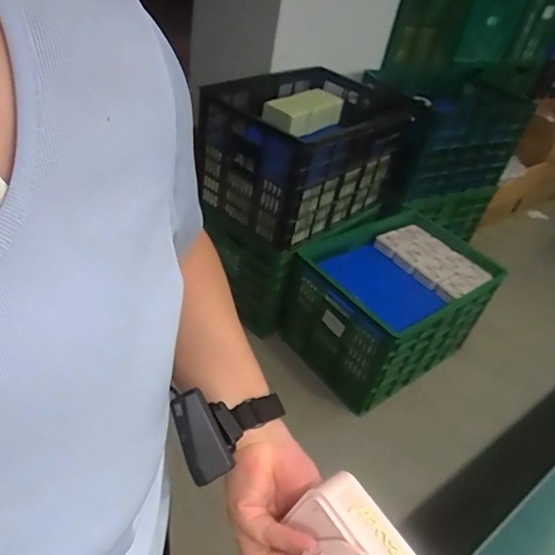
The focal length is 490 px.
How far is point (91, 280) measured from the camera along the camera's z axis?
0.745 feet

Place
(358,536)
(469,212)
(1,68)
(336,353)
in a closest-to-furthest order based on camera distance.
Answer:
1. (1,68)
2. (358,536)
3. (336,353)
4. (469,212)

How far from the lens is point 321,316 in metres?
1.63

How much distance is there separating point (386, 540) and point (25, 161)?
35.8 cm

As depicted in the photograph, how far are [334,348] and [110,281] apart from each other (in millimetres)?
1434

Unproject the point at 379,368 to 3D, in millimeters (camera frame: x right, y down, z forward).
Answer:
(314, 278, 1502)

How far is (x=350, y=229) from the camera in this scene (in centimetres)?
185.5

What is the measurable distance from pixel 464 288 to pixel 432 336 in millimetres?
208

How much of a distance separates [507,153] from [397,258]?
0.76m

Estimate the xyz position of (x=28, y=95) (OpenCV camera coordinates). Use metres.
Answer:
(-0.098, -0.071, 0.192)

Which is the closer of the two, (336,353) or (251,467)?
(251,467)

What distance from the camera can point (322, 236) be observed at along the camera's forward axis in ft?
5.79

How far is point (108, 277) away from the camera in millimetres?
235

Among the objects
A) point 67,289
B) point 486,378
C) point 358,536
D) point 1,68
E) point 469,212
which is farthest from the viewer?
point 469,212

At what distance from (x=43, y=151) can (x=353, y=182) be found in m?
1.55

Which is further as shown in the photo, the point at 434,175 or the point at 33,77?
the point at 434,175

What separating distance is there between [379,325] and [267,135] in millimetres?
649

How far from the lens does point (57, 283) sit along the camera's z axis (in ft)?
0.70

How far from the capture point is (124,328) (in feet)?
0.80

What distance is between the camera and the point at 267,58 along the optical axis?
2.02 metres

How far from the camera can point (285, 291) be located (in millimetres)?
1699

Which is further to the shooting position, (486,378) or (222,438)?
(486,378)

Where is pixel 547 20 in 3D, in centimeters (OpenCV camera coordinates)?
(129.4, -123.4, 235.0)
